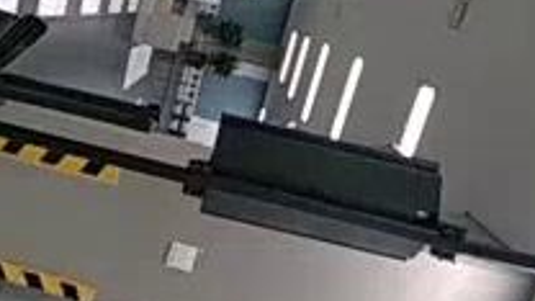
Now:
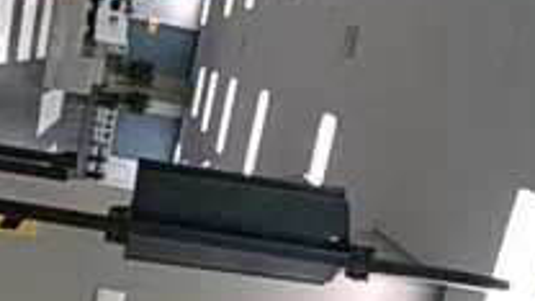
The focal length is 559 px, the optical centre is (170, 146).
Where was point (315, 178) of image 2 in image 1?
[406, 150]
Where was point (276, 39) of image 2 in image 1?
[376, 5]
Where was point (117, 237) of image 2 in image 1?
[194, 191]
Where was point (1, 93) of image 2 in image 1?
[91, 44]
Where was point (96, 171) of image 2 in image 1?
[178, 129]
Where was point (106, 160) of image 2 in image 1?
[189, 120]
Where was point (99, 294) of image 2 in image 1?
[171, 247]
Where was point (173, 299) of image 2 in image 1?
[245, 260]
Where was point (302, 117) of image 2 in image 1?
[398, 87]
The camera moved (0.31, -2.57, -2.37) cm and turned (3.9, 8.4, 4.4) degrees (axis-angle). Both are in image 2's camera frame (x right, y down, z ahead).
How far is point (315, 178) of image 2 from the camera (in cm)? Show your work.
Same point in image 1: (406, 150)
Lens distortion: small
Without the rotation = (406, 150) rotated by (-3.9, -8.4, -4.4) degrees = (316, 173)
Parallax in y = 173 − 178 = -5 px, too small to triangulate
Depth ≈ 429.4 cm
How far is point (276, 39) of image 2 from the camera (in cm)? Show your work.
Same point in image 1: (376, 5)
Lens distortion: small
Without the rotation = (376, 5) rotated by (-3.9, -8.4, -4.4) degrees = (276, 38)
Parallax in y = 38 − 39 = -1 px, too small to triangulate
Depth ≈ 626.8 cm
